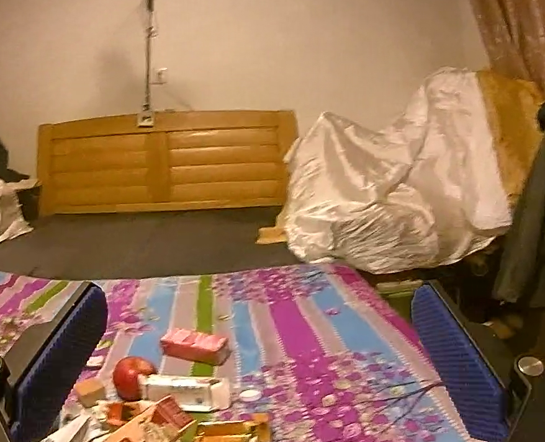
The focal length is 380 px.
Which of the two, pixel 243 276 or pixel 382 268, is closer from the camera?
pixel 243 276

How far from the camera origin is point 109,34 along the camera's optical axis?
1831 mm

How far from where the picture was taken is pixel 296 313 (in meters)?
0.88

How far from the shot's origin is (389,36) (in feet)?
6.62

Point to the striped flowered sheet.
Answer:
(322, 348)

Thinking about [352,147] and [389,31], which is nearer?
[352,147]

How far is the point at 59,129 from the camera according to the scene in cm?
188.2

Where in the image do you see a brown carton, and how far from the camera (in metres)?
(130, 441), 0.385 metres

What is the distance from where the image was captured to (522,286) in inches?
43.08

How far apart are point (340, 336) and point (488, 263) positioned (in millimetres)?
1086

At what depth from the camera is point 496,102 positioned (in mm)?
1495

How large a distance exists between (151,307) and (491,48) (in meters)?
2.16

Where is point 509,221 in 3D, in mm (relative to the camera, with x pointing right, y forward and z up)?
(908, 1264, -27)

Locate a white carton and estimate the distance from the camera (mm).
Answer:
(185, 392), 539 mm

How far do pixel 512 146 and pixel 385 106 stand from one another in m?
0.87

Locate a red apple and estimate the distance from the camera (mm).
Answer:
[133, 375], 555 mm

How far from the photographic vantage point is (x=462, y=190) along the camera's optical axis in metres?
1.46

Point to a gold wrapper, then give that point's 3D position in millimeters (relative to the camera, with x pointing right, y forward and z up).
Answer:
[235, 432], at (-48, 469, -294)

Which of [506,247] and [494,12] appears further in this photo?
[494,12]

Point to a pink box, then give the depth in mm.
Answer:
[195, 345], 692 mm

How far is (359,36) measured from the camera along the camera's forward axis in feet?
6.57

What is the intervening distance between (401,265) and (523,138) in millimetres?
815

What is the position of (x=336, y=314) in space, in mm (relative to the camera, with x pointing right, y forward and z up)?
(146, 850, -216)
